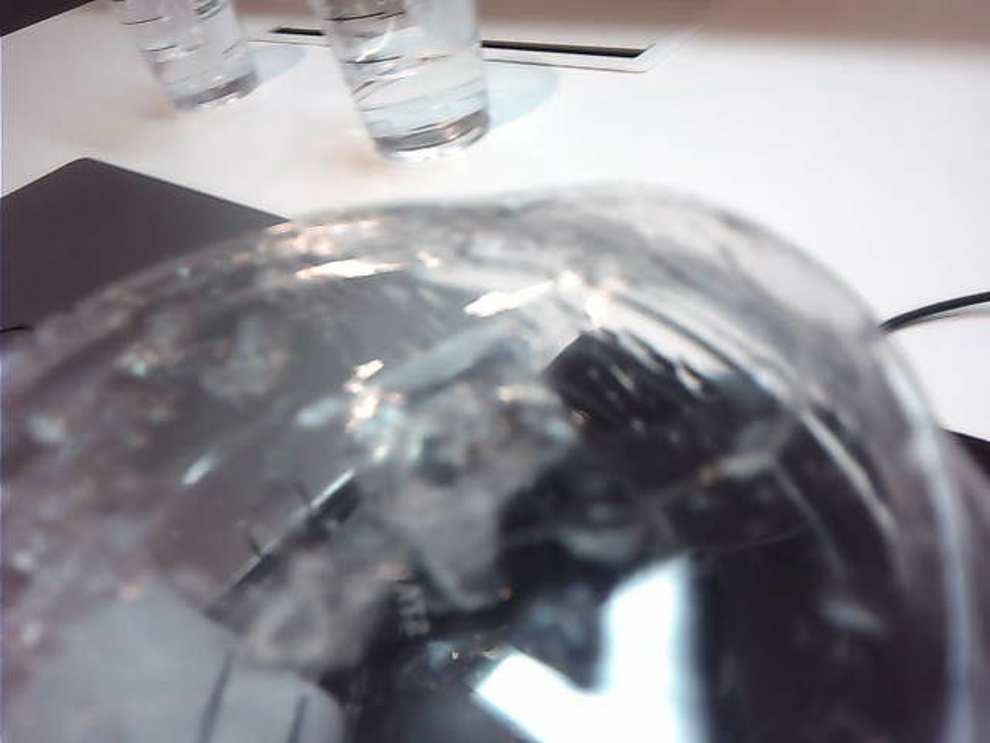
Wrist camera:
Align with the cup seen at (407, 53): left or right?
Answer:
Left.
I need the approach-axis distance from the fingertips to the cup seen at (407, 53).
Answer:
0.283 m.
